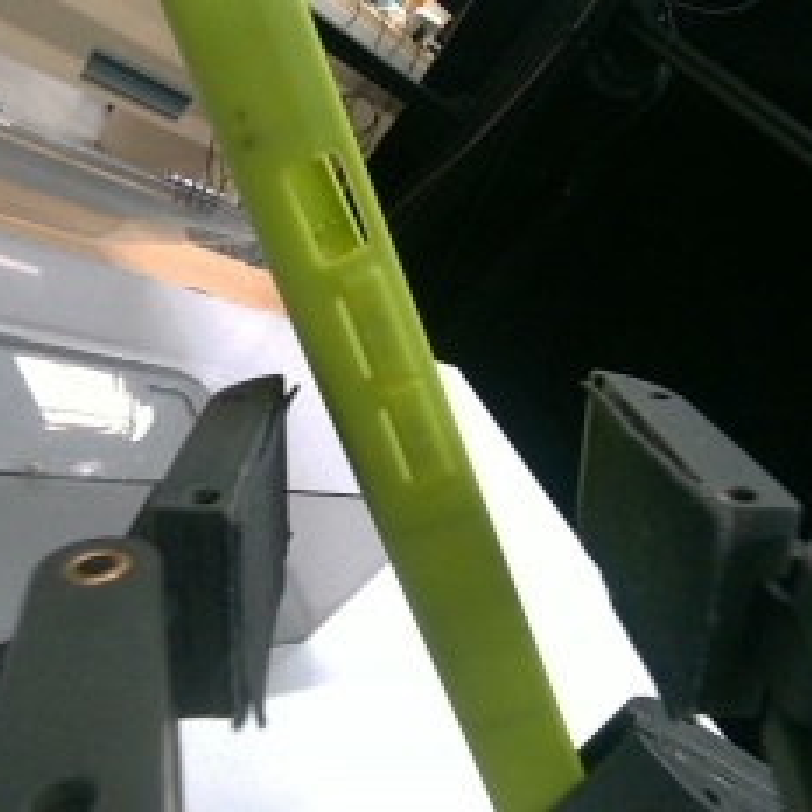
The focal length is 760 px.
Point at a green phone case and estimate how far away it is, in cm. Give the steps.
Position in the image: (239, 12)
Endpoints: (327, 399), (432, 359)
Size in the image = √((432 − 327)² + (399 − 359)²) = 112 px
Physical size ≈ 1.4 cm
Depth = focal length × physical size ÷ size in the image = 760 × 1.4 ÷ 112 = 9.5 cm
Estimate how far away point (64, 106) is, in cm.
211.0
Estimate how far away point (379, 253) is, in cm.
9.4
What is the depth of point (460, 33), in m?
1.363
